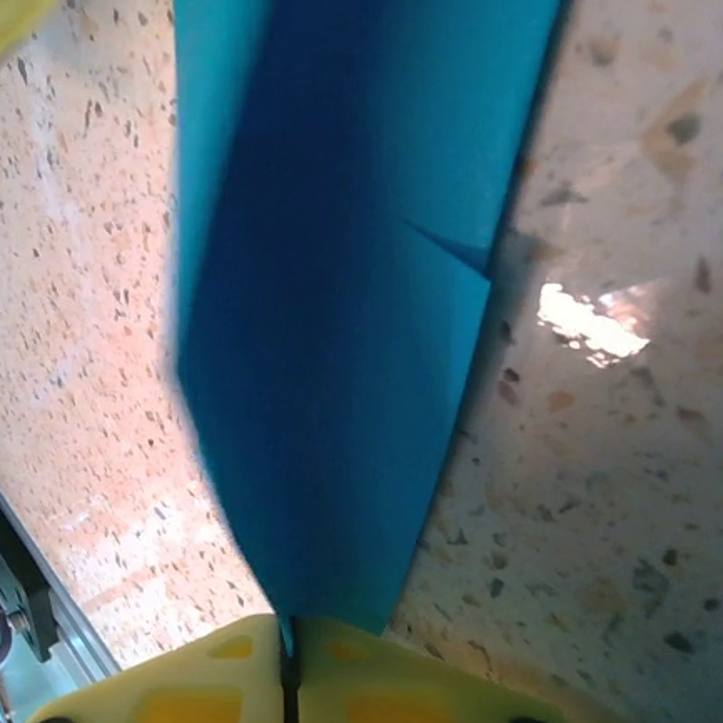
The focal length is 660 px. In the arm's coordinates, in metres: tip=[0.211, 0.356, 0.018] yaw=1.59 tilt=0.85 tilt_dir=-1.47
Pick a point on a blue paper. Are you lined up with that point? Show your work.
Blue paper: pixel (351, 132)
Spot straight below the gripper: (350, 607)
Gap right in the picture ≈ 0.002 m
Gap up in the picture ≈ 0.068 m
Picture right, in the arm's axes = (cos(yaw), sin(yaw)) = (cos(1.59), sin(1.59)) = (-0.019, 1.000)
Picture up, in the arm's axes = (-sin(yaw), cos(yaw)) = (-1.000, -0.019)
Move = gap right · picture right + gap up · picture up = 0.002 · (-0.019, 1.000) + 0.068 · (-1.000, -0.019) = (-0.068, 0.001) m
Target = tip + move = (0.211, 0.356) + (-0.068, 0.001) = (0.143, 0.357) m
Length of the move = √((-0.068)² + 0.001²) = 0.068 m
Lined up (within 0.02 m)? 0.068 ≥ 0.02, so no
